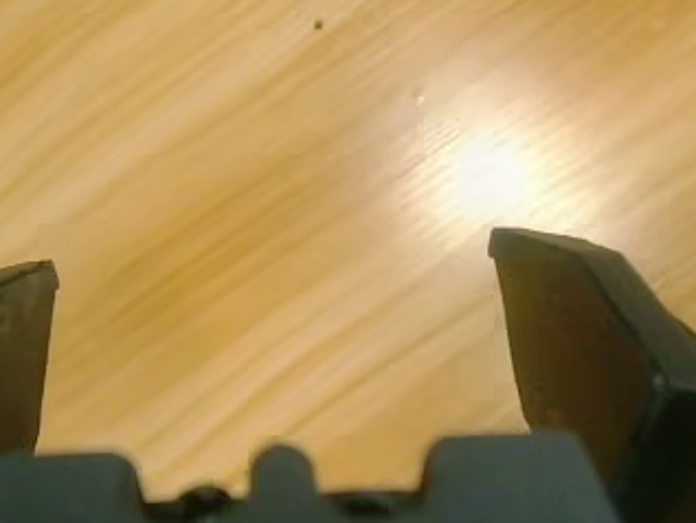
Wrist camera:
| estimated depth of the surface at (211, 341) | 24.4 centimeters |
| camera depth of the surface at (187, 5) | 23.7 centimeters |
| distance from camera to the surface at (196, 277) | 24.2 centimeters |
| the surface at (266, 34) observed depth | 24.3 centimeters |
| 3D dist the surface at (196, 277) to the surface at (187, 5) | 9.9 centimeters |
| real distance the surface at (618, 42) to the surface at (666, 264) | 8.8 centimeters |
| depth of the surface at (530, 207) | 26.6 centimeters |
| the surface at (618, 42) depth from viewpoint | 27.0 centimeters |
